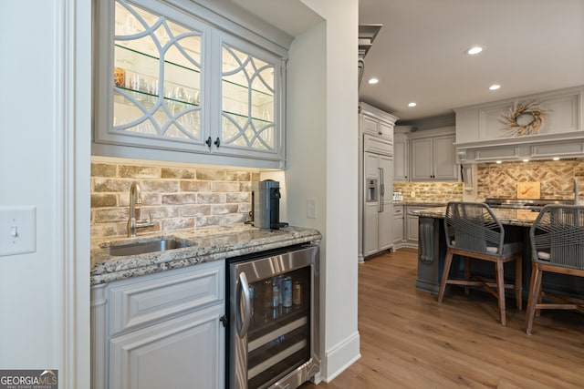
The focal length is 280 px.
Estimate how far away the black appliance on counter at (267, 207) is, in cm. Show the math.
Edges: (263, 180), (272, 229)
Actual size ≈ 32.6 cm
Size in pixels = √((272 - 263)² + (229 - 180)²) = 50 px
Depth = focal length · actual size / size in pixels = 280 · 32.6 / 50 = 182.6 cm
